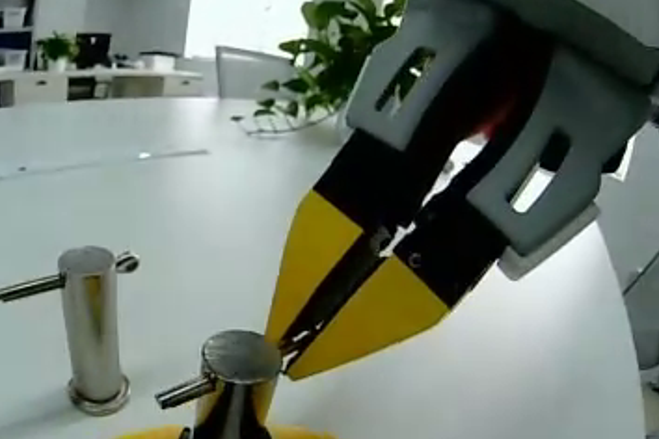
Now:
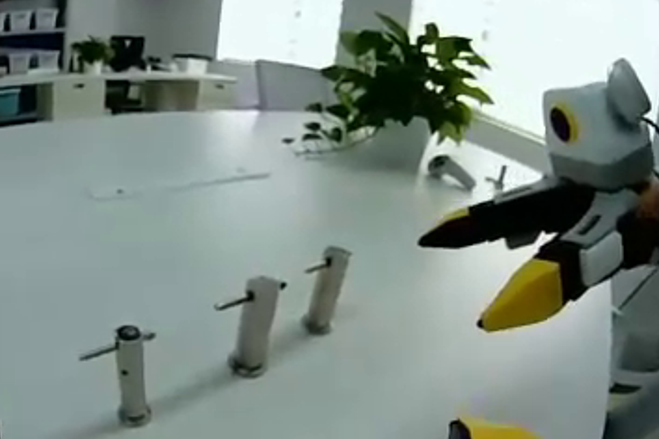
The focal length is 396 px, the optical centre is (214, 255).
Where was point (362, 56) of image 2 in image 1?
[324, 30]
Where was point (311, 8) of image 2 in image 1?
[281, 2]
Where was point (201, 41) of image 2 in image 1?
[170, 39]
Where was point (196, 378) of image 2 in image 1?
[18, 412]
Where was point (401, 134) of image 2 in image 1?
hidden
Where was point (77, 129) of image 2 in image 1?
[11, 115]
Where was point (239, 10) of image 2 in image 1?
[207, 6]
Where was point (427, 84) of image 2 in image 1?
hidden
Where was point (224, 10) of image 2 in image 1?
[193, 6]
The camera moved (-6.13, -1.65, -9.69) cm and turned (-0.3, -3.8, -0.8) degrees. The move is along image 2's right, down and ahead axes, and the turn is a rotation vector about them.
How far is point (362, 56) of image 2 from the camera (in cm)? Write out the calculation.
Same point in image 1: (324, 30)
Lens distortion: too large to triangulate
Estimated depth ≈ 83.6 cm
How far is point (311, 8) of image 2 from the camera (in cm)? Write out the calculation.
Same point in image 1: (281, 2)
Lens distortion: too large to triangulate
Estimated depth ≈ 300.6 cm
